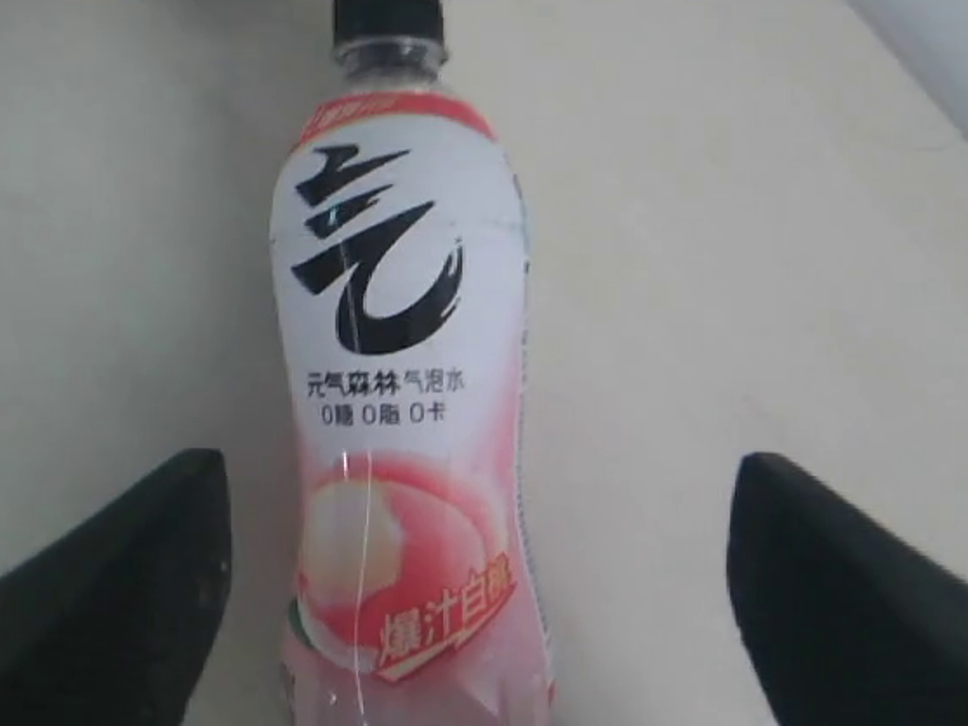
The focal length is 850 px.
### How far ahead, along the approach direction, is the bottle @ x=417, y=629 from the gripper fingers?
Approximately 4.7cm

### To center the gripper's aim on the bottle @ x=417, y=629, which vertical direction in the camera picture?
Down

### Give me the side offset to the bottle @ x=417, y=629, measured from the fingertips.
1.4cm to the left

